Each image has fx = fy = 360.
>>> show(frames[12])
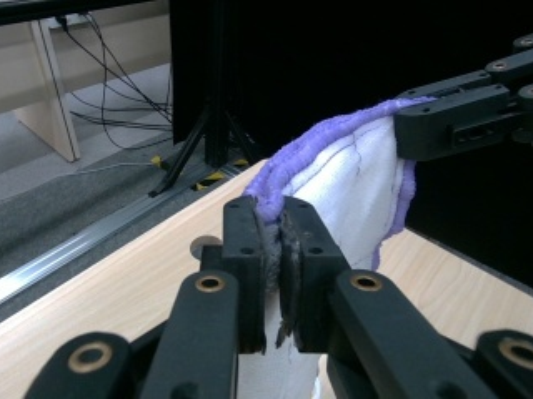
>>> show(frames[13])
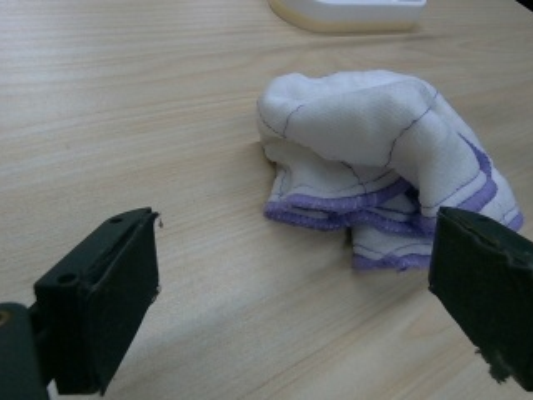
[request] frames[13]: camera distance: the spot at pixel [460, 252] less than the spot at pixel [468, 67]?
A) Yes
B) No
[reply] A) Yes
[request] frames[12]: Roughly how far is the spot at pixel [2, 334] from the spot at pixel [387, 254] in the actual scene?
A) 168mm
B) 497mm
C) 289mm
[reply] B) 497mm
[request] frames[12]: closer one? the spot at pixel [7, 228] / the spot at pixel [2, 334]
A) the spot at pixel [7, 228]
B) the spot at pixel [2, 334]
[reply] B) the spot at pixel [2, 334]
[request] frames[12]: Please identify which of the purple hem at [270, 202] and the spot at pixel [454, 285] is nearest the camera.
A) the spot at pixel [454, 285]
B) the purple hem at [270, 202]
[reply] B) the purple hem at [270, 202]
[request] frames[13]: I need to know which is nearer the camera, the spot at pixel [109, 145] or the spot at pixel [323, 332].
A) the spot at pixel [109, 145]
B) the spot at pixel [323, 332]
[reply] B) the spot at pixel [323, 332]
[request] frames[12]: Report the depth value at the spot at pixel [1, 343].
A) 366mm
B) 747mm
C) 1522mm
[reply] A) 366mm
